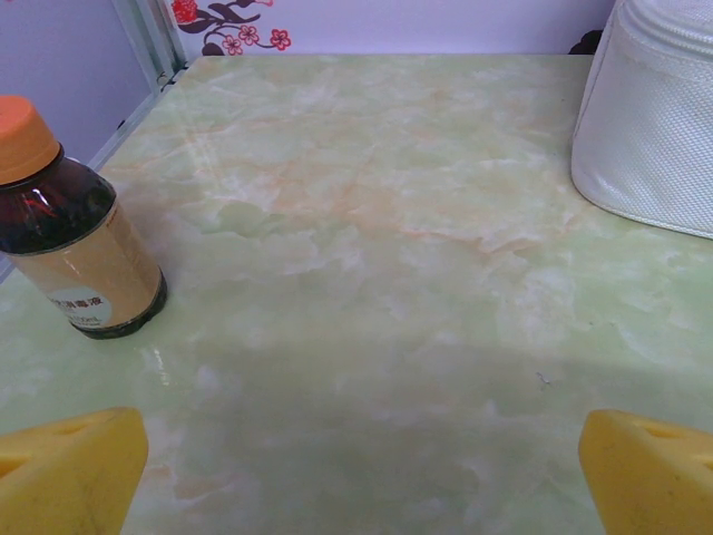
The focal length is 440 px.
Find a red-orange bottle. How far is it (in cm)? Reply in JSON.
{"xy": [68, 236], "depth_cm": 15.5}
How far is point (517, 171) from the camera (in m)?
0.259
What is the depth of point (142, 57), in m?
0.414
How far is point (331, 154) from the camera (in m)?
0.283
